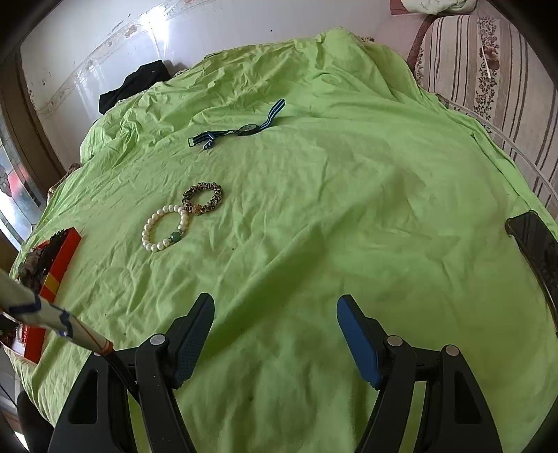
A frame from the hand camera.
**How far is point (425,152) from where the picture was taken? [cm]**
about 22.0 cm

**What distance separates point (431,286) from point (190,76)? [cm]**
about 65.5 cm

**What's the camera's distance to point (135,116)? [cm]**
about 45.6 cm

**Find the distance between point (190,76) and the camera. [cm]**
about 41.5 cm

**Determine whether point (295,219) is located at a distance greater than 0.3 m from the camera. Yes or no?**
no

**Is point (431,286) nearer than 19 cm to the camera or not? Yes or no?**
yes

